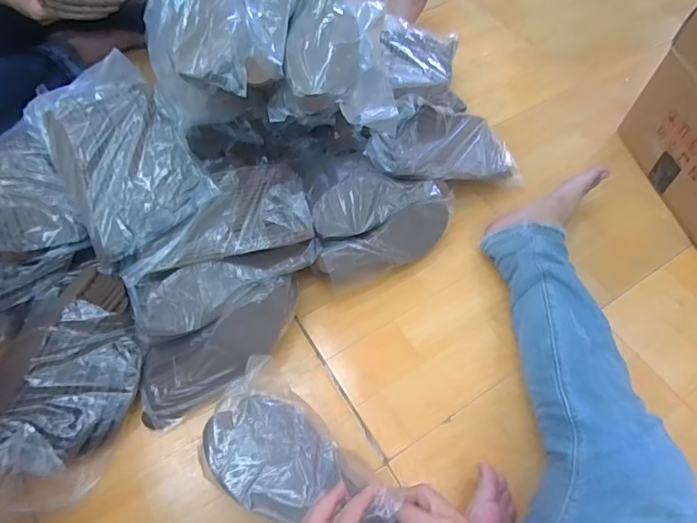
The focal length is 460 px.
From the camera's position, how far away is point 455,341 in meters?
0.69

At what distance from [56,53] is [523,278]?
964 millimetres

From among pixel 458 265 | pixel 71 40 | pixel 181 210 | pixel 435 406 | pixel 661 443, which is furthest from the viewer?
pixel 71 40

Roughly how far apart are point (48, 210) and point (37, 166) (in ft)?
0.27

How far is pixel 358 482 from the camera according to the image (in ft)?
1.58

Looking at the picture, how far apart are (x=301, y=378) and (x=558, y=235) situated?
17.59 inches

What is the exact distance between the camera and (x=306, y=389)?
648 mm

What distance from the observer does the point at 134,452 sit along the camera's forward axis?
59.9cm

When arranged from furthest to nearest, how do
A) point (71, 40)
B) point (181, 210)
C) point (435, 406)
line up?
point (71, 40) > point (435, 406) > point (181, 210)

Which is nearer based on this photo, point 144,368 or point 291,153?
point 144,368

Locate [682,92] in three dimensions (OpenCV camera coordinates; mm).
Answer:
(556, -281, 763)

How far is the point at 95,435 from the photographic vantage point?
58.4 cm

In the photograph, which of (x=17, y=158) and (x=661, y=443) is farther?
(x=17, y=158)

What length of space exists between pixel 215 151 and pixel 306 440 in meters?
0.45

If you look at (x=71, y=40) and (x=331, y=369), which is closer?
(x=331, y=369)

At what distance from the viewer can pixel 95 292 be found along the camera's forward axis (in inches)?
24.58

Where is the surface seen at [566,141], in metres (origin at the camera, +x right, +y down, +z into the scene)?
(0.442, -0.244, 0.931)

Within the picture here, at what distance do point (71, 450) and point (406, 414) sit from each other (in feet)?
1.42

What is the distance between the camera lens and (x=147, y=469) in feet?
1.94

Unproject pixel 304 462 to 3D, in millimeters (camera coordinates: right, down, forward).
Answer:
(-47, 216, 491)

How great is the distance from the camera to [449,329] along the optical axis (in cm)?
70.2

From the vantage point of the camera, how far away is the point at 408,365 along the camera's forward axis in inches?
26.49

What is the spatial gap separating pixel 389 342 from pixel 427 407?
10.7cm
